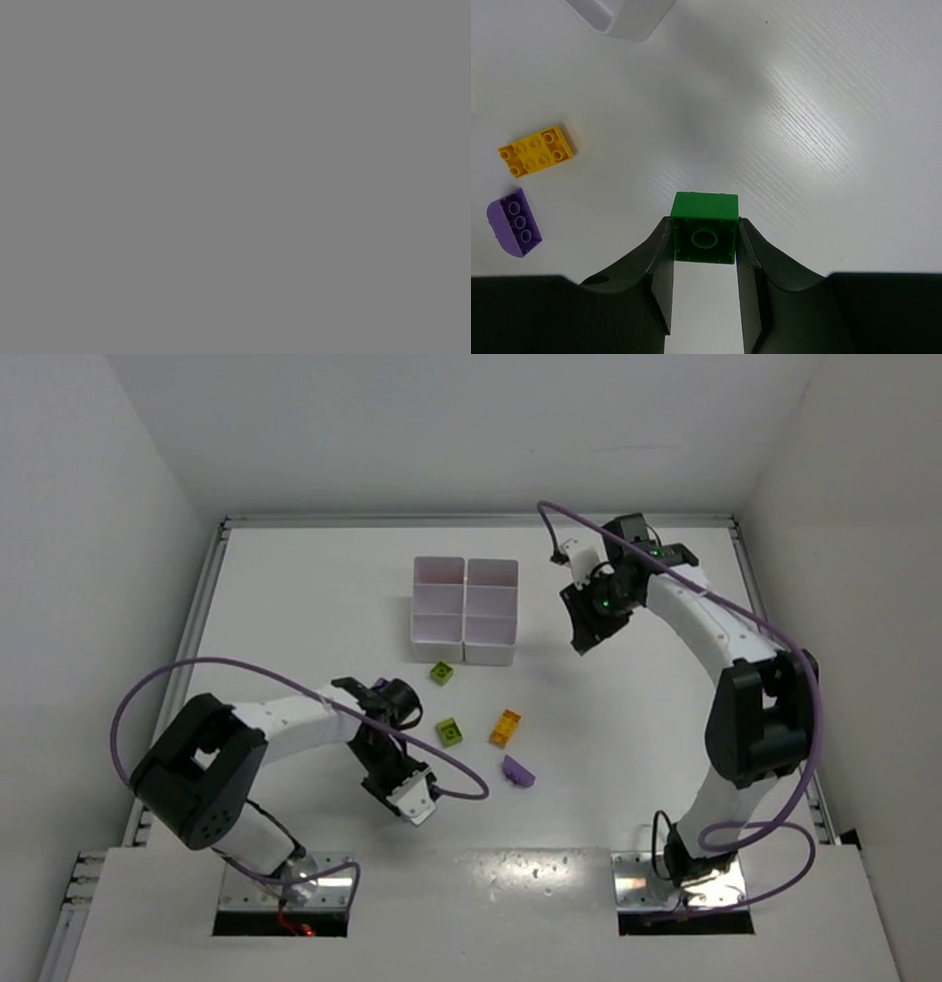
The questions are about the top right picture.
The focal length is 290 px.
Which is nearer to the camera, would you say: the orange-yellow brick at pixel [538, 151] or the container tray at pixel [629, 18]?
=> the container tray
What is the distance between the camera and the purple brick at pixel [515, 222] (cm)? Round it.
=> about 28 centimeters
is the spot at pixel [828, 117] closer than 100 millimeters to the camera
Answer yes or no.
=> no
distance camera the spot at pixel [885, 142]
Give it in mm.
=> about 246 millimeters
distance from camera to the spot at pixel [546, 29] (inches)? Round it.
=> about 9 inches
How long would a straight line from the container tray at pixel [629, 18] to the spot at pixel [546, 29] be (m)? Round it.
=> about 0.11 meters
